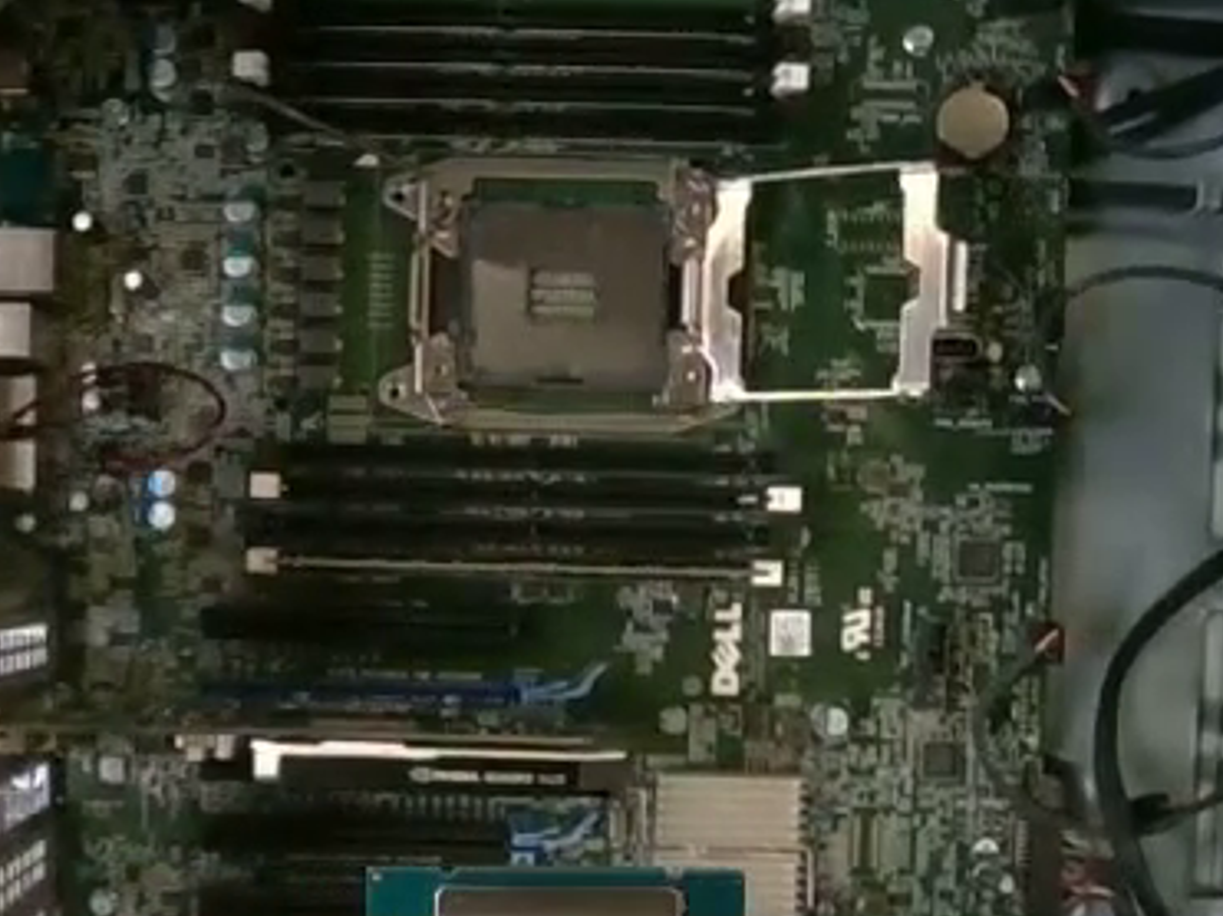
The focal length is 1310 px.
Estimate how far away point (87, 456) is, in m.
0.370
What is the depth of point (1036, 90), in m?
0.365
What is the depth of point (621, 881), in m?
0.166
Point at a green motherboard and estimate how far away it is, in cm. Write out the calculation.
Location: (552, 486)
Opposite edges: (46, 537), (1050, 502)
Apparent size = sqrt((1050 - 46)^2 + (537 - 502)^2) = 1005 px
True size ≈ 28.8 cm
Depth = focal length * true size / apparent size = 1310 * 28.8 / 1005 = 37.5 cm
